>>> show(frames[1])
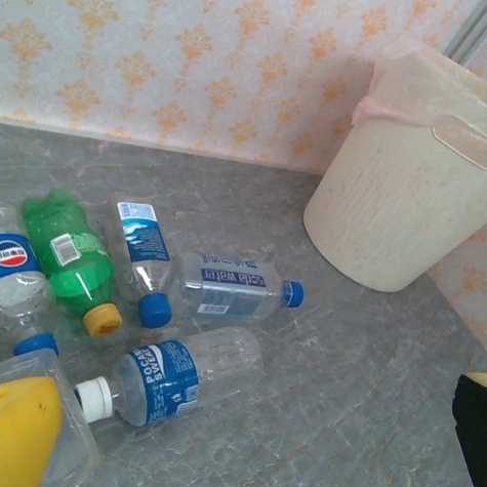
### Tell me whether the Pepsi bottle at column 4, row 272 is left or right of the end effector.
Left

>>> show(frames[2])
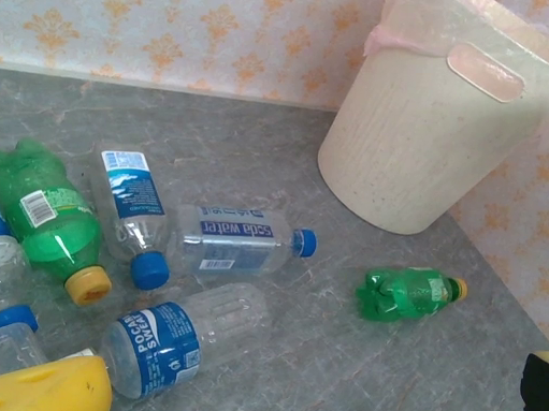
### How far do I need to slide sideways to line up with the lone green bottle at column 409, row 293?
Right 0.11m

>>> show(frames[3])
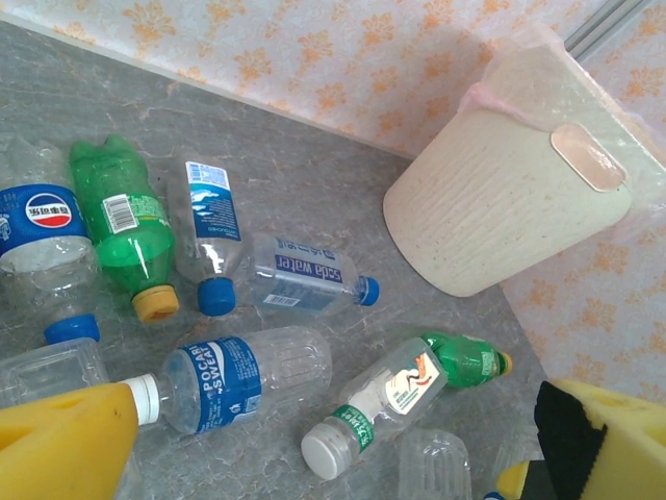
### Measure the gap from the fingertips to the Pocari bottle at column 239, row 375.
0.21m

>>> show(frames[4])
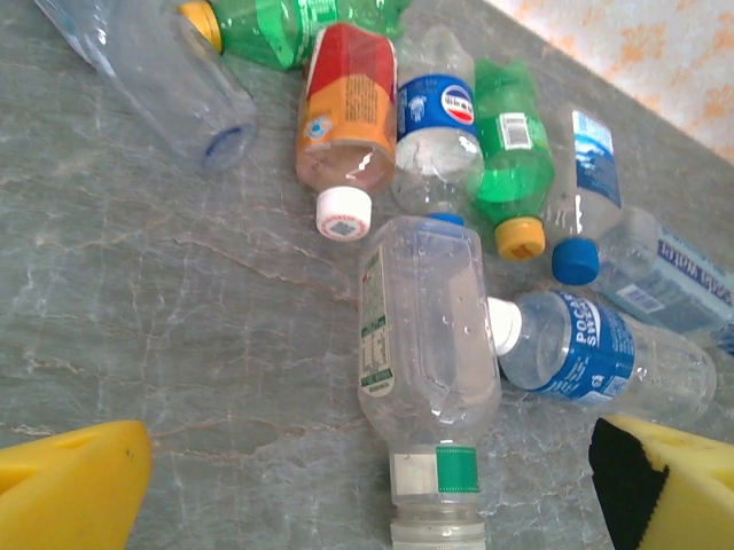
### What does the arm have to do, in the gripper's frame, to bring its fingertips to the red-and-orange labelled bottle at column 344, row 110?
Left 0.01m, up 0.05m, forward 0.19m

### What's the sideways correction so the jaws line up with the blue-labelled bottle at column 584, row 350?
Right 0.11m

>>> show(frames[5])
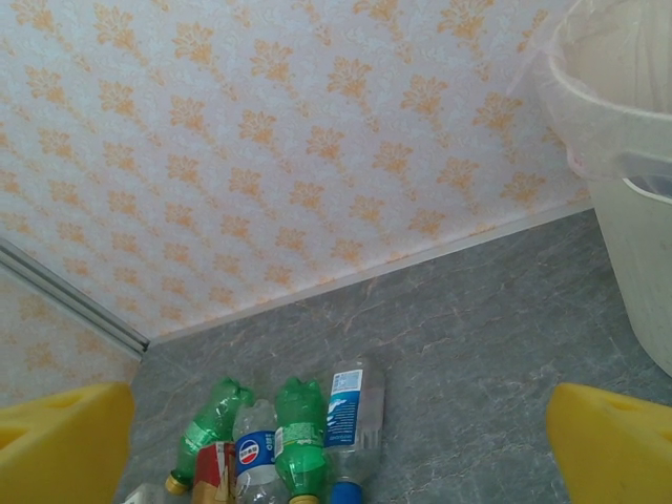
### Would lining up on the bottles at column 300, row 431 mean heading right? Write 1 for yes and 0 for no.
0

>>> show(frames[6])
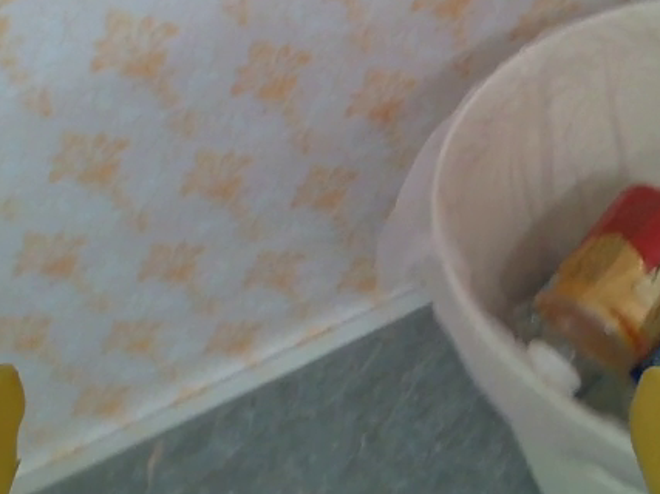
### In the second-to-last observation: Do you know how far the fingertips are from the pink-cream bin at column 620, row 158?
0.21m

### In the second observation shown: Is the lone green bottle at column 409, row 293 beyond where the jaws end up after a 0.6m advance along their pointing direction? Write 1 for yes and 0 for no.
0

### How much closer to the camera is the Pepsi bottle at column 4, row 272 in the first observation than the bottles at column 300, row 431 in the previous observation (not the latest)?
0.14m

